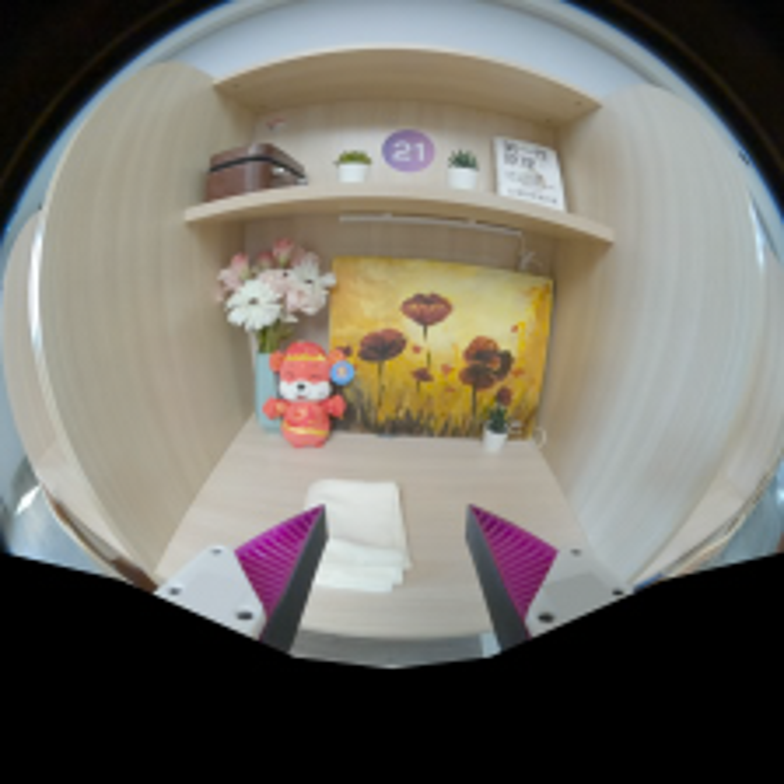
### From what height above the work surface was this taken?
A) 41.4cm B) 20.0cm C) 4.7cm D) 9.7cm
A)

